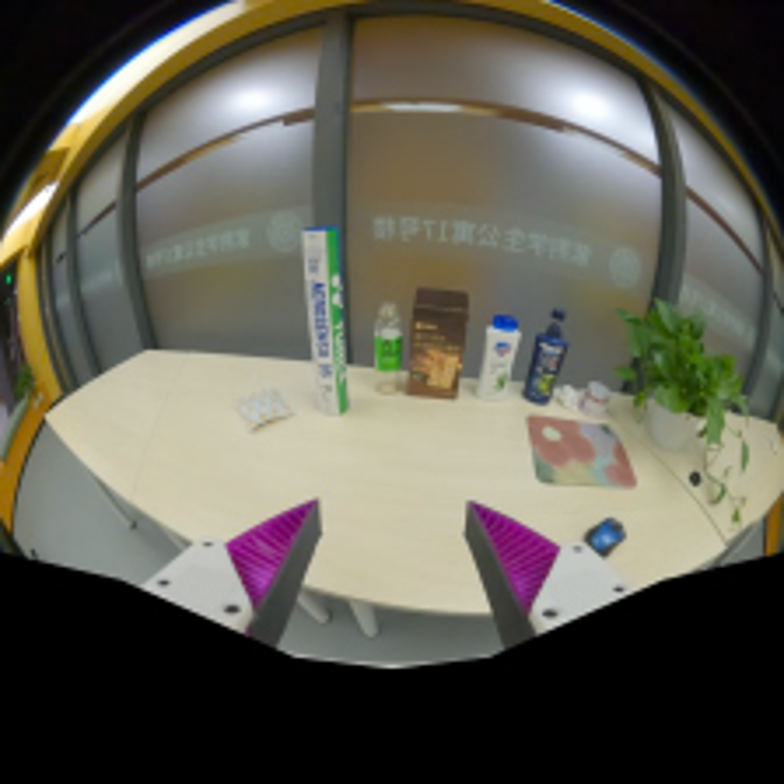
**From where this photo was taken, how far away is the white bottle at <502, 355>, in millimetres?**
646 mm.

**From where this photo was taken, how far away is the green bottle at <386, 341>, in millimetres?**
662 mm.

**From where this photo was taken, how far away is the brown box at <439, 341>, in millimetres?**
640 mm.

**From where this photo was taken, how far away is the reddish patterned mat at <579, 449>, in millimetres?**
564 mm.

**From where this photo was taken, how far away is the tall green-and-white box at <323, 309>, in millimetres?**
529 mm.

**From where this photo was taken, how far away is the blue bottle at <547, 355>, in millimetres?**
629 mm.

